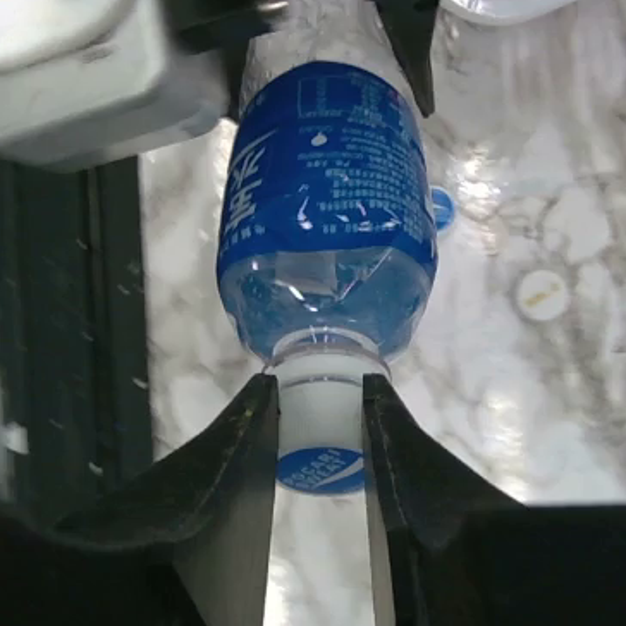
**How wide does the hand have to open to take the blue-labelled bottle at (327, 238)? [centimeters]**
5.7 cm

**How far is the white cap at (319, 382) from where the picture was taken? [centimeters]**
14.8 cm

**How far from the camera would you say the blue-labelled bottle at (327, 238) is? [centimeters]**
16.8 cm

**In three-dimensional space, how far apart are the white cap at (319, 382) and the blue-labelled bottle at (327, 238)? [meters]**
0.039 m

